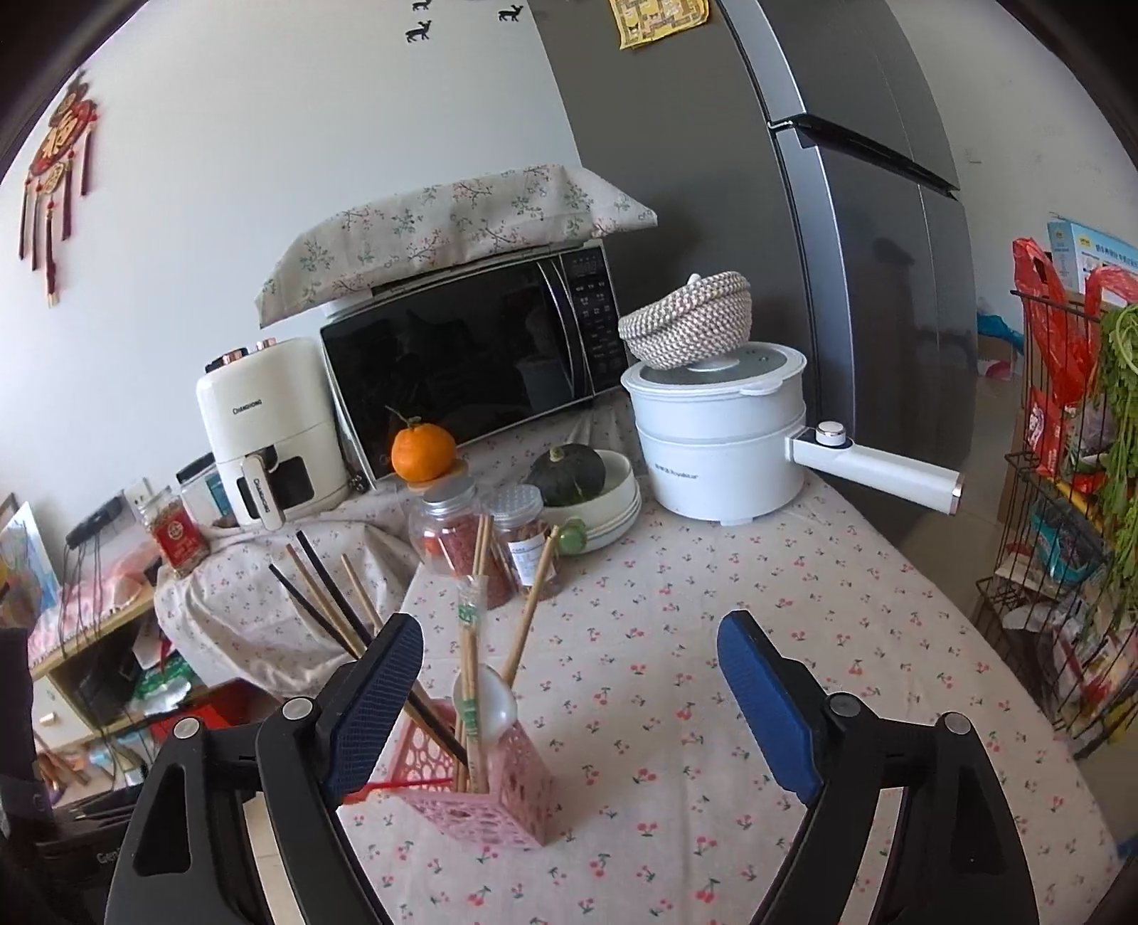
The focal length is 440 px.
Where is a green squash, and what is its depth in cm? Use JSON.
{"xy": [567, 473], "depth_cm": 51.9}
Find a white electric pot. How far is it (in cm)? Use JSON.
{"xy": [729, 441], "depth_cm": 44.5}
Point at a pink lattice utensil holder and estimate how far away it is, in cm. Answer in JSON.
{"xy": [507, 817], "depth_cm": 20.3}
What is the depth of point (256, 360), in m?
0.505
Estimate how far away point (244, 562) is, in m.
0.554
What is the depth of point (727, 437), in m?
0.443
